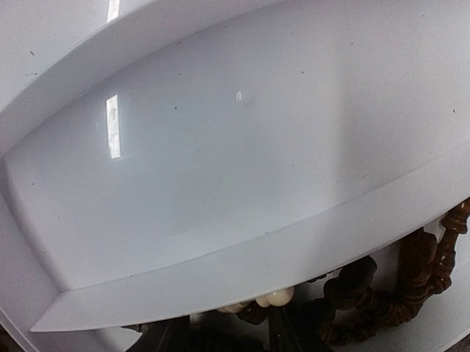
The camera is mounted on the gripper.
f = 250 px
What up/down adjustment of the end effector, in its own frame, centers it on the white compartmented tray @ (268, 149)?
up 5.8 centimetres
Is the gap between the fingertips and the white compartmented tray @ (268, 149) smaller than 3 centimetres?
no
